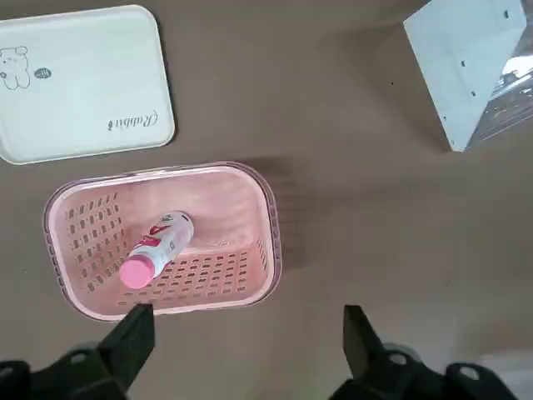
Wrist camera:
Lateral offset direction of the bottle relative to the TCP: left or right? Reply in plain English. Confirmed: left.
